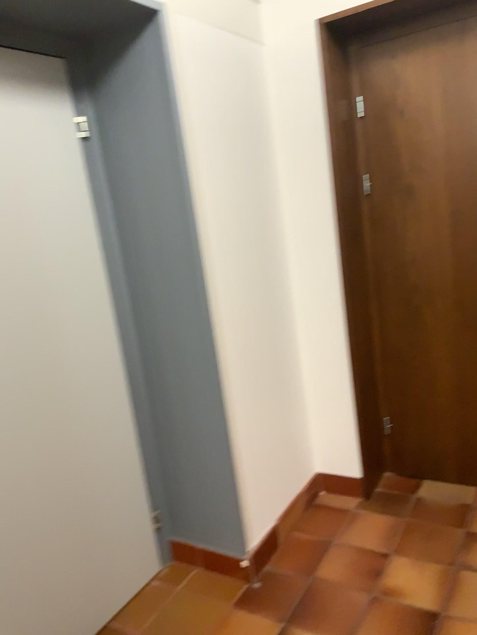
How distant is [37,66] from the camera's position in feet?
5.82

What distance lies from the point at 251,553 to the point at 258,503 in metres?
0.20

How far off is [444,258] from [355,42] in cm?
107

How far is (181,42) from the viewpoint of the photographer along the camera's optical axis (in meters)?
1.83

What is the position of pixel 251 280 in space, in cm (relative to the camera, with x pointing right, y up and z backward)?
(6, 13, -220)

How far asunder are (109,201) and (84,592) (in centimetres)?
146

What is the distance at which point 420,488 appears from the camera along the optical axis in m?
2.61

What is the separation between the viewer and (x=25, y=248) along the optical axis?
1.73 metres

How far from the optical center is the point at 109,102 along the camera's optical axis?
6.53 ft

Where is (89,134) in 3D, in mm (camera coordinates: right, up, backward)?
(-548, 655, -1965)

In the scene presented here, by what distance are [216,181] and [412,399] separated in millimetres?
1506

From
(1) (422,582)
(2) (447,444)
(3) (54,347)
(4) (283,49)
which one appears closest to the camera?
(3) (54,347)

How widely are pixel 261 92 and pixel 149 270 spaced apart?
936mm

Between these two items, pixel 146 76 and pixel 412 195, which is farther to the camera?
pixel 412 195

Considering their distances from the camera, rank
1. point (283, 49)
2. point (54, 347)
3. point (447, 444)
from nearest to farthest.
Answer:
point (54, 347) → point (283, 49) → point (447, 444)

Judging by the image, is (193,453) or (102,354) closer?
(102,354)

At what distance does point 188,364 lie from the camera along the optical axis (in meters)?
2.10

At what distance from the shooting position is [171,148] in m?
1.89

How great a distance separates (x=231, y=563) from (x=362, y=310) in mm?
1293

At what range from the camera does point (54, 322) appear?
5.99 feet

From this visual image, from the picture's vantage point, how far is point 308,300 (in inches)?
101

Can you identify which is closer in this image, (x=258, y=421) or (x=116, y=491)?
(x=116, y=491)

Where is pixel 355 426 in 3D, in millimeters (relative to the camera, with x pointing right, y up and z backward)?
(580, -572, -2607)
